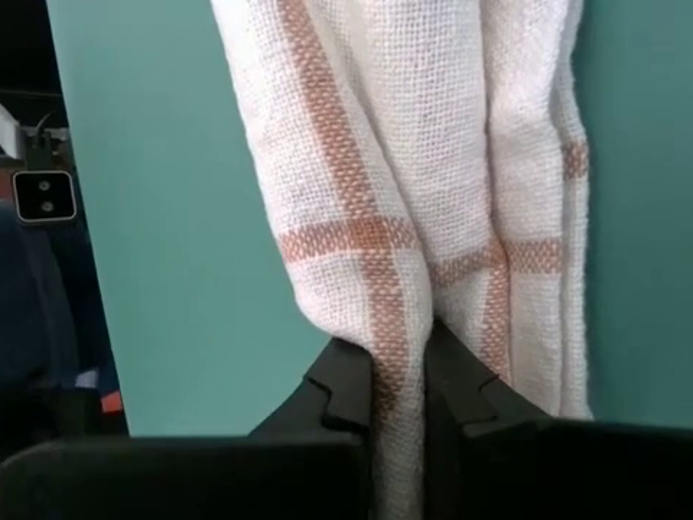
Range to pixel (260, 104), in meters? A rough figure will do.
Somewhere near 0.10 meters.
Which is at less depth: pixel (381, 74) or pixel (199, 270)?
Pixel (381, 74), it seems.
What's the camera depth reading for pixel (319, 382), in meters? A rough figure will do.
It's 0.07 meters away.
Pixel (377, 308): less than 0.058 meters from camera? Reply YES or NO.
NO.
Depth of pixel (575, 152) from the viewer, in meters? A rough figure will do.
0.10 meters.
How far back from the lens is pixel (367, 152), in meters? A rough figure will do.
Around 0.10 meters.
